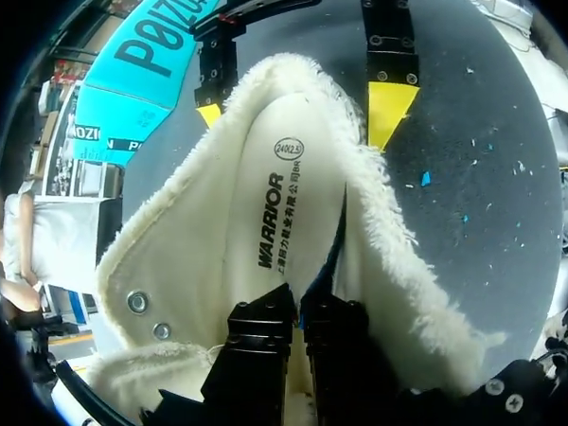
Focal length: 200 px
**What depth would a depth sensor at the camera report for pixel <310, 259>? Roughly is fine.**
That's 103 millimeters.

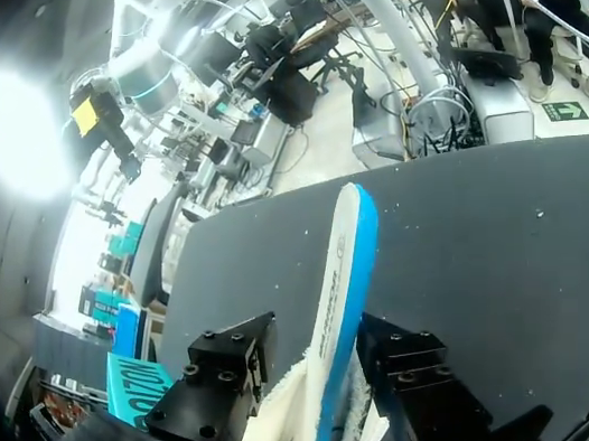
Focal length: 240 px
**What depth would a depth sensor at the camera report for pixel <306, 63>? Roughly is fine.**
That's 1932 millimeters.

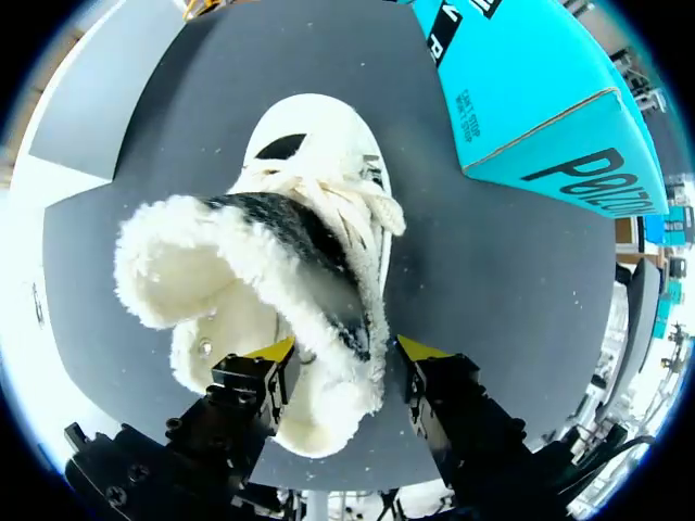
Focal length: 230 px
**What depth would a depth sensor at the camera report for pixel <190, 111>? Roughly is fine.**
That's 154 millimeters.

